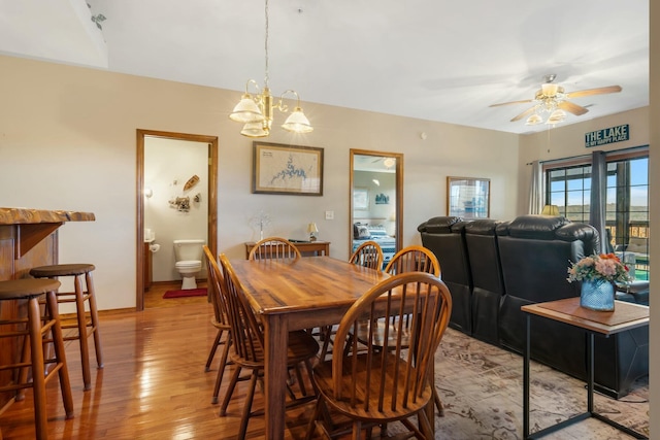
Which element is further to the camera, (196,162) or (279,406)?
(196,162)

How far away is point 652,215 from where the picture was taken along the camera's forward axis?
0.70 meters

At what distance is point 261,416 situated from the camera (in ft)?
5.87

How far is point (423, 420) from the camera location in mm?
1281

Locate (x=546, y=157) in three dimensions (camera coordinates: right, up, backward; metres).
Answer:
(3.92, 1.14, -5.87)

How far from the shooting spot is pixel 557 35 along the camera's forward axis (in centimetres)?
292

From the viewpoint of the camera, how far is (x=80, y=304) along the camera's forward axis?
2.08 m

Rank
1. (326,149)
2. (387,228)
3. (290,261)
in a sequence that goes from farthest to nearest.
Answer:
(387,228)
(326,149)
(290,261)

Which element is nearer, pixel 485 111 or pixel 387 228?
pixel 485 111

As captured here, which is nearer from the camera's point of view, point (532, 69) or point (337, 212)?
point (532, 69)

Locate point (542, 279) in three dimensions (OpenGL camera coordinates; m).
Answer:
(1.51, -0.42, -2.29)

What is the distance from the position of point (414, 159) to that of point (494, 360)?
3481 millimetres

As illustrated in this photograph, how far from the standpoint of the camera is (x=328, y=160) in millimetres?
4637

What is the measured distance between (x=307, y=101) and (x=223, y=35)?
1.68 metres

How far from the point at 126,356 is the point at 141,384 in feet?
1.89

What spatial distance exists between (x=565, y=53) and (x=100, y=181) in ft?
16.5

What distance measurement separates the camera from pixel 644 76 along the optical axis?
3.68 metres

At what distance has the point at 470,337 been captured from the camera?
2.94m

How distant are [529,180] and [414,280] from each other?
618 centimetres

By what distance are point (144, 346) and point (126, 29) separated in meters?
2.76

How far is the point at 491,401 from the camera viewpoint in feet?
6.35

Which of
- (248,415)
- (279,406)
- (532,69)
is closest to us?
(279,406)

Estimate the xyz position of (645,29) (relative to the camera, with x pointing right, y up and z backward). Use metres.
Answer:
(2.73, 1.65, -2.81)
